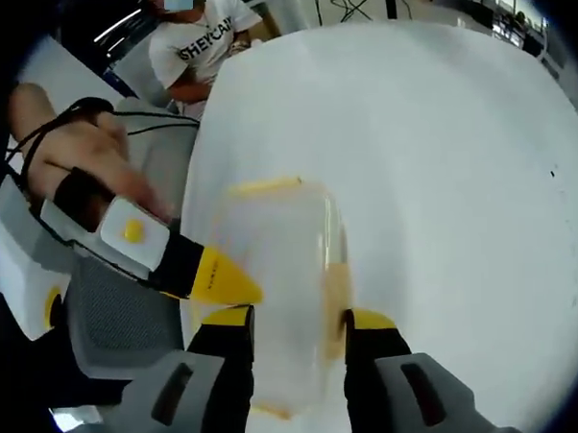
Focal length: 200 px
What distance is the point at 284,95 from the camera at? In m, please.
approx. 0.287 metres
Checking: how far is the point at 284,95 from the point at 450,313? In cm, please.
approx. 36.6 centimetres
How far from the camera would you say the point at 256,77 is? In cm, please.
approx. 33.6 centimetres
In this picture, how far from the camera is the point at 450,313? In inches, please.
approx. 5.3 inches
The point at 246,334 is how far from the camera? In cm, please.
approx. 7.7 centimetres
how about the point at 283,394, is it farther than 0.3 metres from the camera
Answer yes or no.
no
